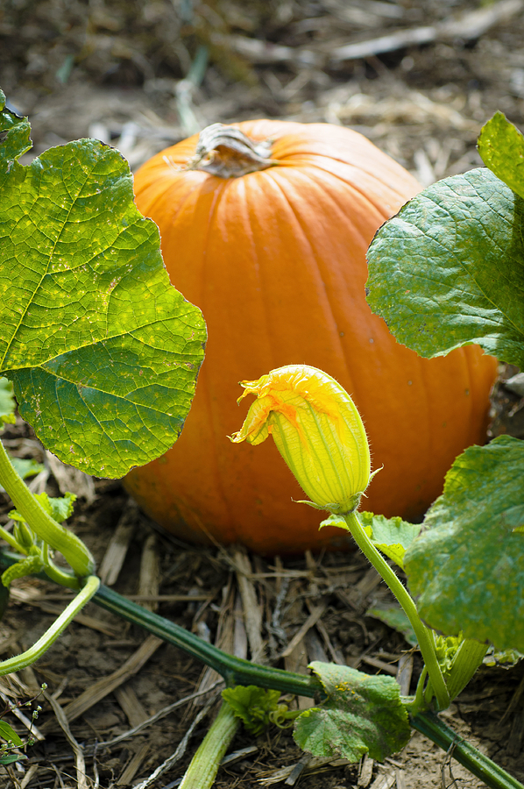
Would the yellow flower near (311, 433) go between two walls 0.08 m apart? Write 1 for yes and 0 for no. 1
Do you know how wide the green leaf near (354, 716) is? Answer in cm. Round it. approximately 6 cm
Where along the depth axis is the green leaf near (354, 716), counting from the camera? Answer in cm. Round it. approximately 63 cm
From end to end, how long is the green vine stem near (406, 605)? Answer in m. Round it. approximately 0.12 m
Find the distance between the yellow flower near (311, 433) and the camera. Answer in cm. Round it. approximately 57 cm
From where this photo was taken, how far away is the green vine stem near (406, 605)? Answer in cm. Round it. approximately 59 cm
